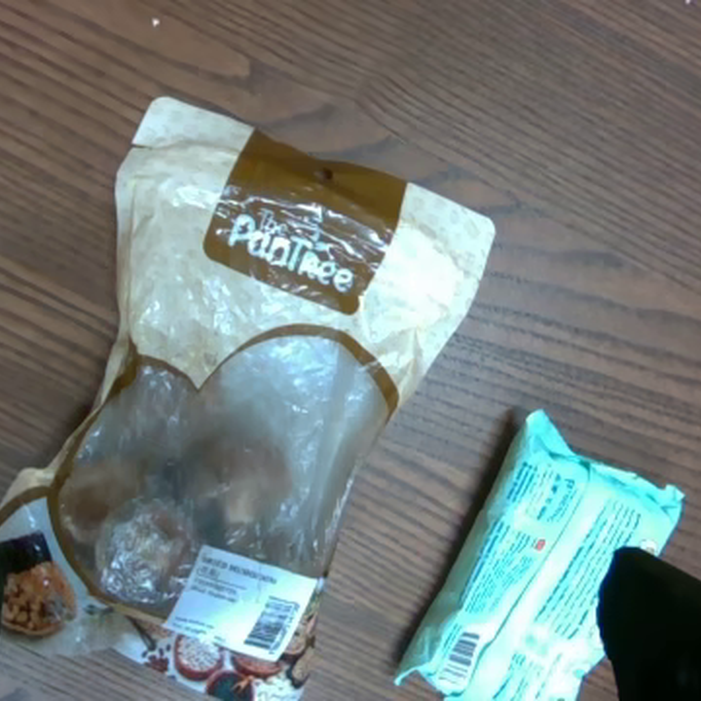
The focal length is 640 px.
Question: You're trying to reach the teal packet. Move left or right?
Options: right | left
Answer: right

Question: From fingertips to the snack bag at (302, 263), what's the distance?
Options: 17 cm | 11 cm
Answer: 17 cm

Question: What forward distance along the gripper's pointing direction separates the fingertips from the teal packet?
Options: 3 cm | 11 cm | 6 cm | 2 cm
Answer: 11 cm

